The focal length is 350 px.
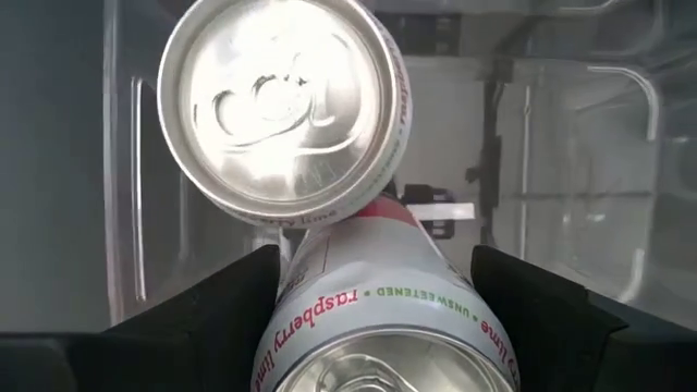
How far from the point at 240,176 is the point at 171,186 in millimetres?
159

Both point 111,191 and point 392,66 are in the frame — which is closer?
point 392,66

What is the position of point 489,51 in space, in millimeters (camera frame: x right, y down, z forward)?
(80, -85, 203)

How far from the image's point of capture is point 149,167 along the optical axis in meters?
0.22

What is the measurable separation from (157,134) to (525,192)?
225 millimetres

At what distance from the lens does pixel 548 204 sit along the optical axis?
0.21 m

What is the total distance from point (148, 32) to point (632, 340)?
10.18 inches

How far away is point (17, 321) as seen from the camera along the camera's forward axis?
0.743 feet

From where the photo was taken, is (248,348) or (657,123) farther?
(657,123)

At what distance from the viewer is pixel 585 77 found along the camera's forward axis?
0.666 feet

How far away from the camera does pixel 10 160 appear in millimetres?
219

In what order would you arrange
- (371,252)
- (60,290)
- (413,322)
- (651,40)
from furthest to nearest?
(60,290) > (651,40) > (371,252) > (413,322)

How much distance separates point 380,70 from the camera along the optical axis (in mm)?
77

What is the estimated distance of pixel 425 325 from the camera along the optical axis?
0.212 ft

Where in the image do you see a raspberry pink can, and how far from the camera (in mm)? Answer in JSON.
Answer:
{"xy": [376, 316], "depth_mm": 66}

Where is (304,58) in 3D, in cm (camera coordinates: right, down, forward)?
(-1.0, -3.1, 7.8)

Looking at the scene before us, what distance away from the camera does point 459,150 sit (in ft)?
0.68

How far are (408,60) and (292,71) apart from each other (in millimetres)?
145
